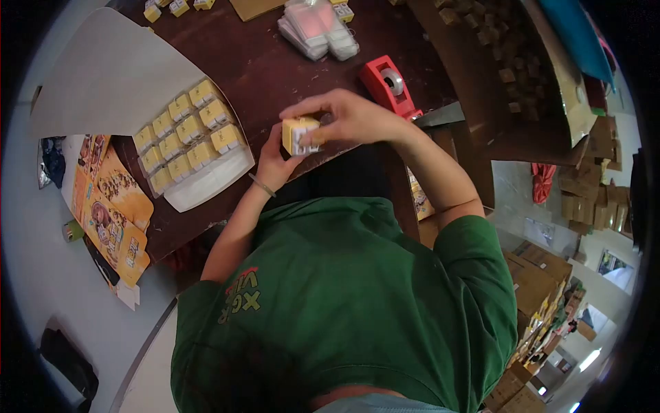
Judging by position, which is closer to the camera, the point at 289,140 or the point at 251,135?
the point at 289,140

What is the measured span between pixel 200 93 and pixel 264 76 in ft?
0.47

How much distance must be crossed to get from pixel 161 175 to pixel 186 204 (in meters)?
0.09

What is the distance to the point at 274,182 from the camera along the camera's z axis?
0.37 m

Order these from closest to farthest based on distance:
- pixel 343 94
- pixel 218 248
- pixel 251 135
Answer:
pixel 343 94 < pixel 218 248 < pixel 251 135

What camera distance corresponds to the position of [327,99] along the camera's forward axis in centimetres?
23.8

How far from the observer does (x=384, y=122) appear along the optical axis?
0.776ft

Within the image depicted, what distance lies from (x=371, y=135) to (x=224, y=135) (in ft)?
0.79

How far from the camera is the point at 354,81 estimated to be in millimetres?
408

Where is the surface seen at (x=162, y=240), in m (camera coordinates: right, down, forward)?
(-0.421, 0.101, 0.422)

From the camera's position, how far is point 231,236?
36.1 centimetres

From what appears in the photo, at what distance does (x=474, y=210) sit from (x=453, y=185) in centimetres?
7.0

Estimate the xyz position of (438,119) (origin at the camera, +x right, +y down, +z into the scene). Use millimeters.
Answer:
(677, -489, 1058)

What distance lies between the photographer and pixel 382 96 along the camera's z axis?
1.220 ft

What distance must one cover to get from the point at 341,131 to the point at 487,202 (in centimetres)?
81.1

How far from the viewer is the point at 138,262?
0.40 meters

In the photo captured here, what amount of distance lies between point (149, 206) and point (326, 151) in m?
0.46

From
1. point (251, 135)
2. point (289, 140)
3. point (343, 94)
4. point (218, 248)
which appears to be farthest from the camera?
point (251, 135)

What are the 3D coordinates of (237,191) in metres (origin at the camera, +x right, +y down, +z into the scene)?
(-0.176, -0.021, 0.399)

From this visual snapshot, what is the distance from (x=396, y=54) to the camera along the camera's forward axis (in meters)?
0.39

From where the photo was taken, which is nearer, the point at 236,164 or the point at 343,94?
the point at 343,94

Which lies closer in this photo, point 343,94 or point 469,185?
point 343,94

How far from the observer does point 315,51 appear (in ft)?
1.16
